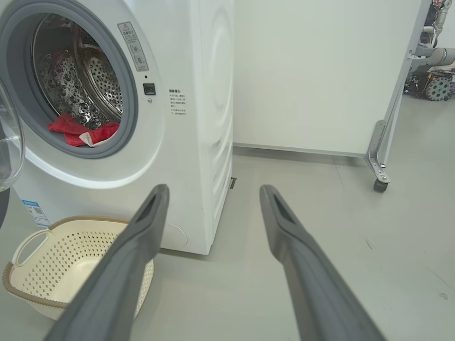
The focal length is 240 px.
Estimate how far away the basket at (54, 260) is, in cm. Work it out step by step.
Real size ≈ 23.5 cm
Endpoints: (25, 300), (87, 216)
Size in the image = √((87 − 25)² + (300 − 216)²) = 104 px
Distance from the camera = focal length × real size / size in the image = 240 × 23.5 / 104 = 54.2 cm
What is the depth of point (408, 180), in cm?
95.1
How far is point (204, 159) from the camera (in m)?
0.493
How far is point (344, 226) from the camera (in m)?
0.757
